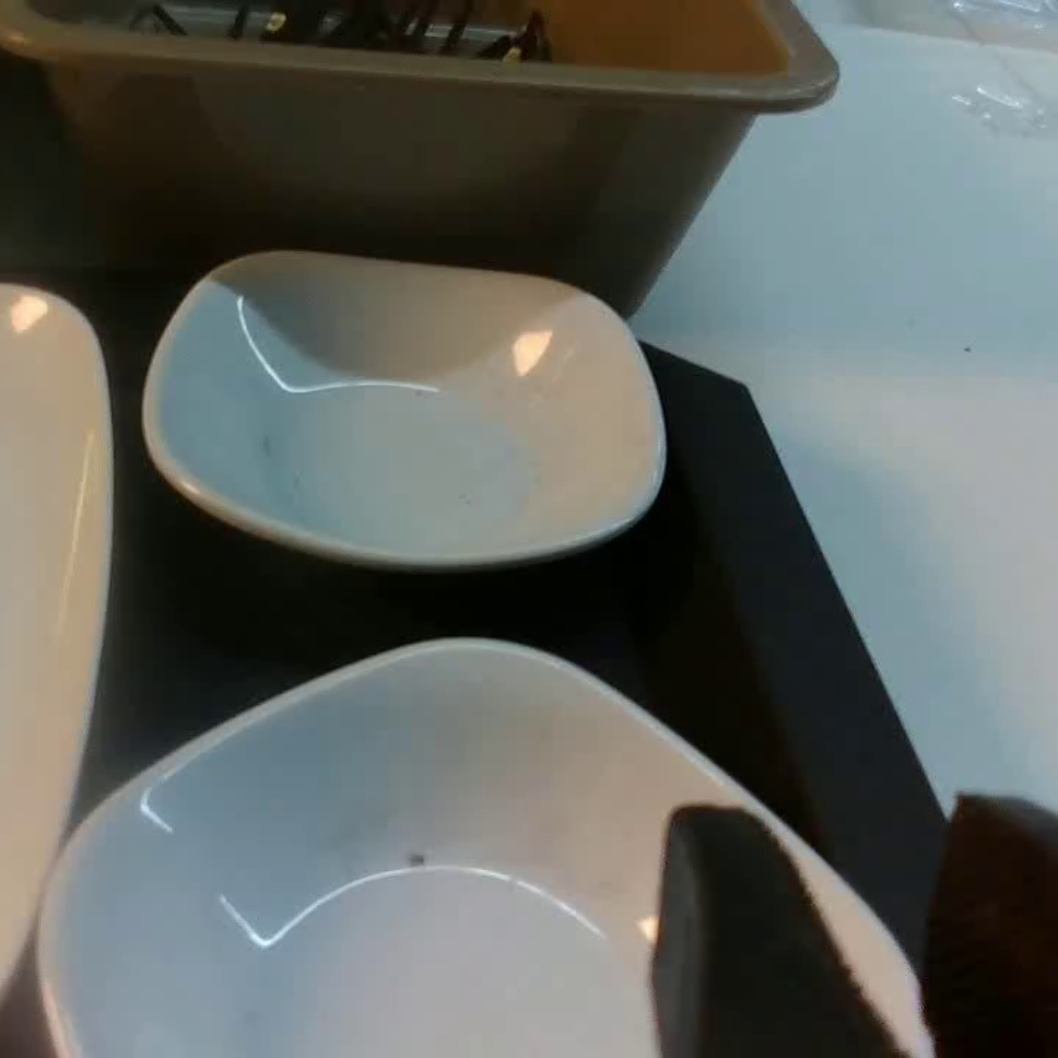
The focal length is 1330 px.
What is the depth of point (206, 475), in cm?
31.3
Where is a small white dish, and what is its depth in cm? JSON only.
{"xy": [403, 409], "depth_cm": 36.8}
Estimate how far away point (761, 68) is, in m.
0.38
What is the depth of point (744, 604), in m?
0.28
